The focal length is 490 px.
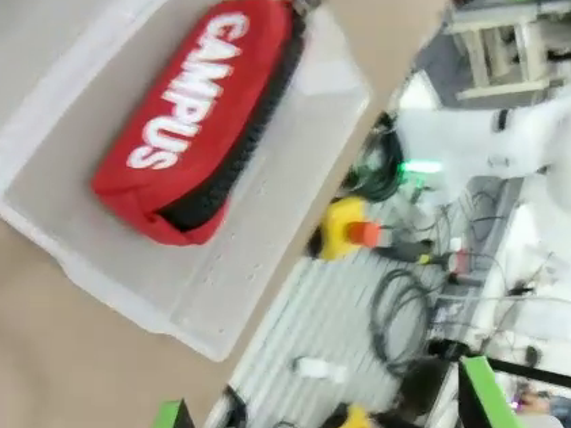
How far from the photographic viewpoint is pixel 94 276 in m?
0.286

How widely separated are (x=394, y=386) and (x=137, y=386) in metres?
0.675

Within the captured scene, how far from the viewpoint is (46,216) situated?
328 mm

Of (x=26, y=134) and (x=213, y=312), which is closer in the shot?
(x=26, y=134)

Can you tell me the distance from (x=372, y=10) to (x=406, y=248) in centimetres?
44.5

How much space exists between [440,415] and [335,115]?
2.384ft

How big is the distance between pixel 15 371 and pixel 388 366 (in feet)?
2.444

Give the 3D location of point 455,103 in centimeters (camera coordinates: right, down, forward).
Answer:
(96.0, -64.4, 266.0)

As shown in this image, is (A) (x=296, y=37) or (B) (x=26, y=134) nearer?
(B) (x=26, y=134)

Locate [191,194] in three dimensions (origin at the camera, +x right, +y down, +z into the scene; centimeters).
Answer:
(-5.9, -1.3, 30.9)

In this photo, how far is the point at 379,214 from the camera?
84.9 cm

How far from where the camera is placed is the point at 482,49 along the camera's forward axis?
8.559ft

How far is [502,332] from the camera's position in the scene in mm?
955

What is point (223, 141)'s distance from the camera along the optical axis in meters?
0.323

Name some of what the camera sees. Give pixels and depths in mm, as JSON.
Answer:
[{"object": "pouch", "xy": [195, 107], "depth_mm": 359}]

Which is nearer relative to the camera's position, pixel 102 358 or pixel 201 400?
pixel 102 358

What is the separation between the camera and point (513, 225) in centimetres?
108.5

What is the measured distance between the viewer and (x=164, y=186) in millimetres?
312
